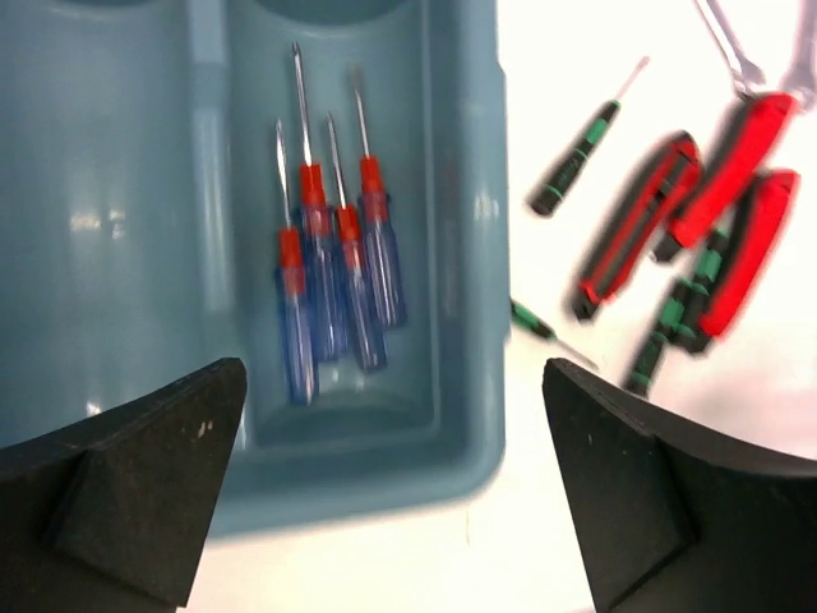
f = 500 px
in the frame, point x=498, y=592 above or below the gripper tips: below
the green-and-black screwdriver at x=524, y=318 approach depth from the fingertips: 13.3 centimeters
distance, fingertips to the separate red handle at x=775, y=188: 37.7 centimeters
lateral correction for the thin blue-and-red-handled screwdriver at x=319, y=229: left
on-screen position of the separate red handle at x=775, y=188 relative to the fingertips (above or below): above
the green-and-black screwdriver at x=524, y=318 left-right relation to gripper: right
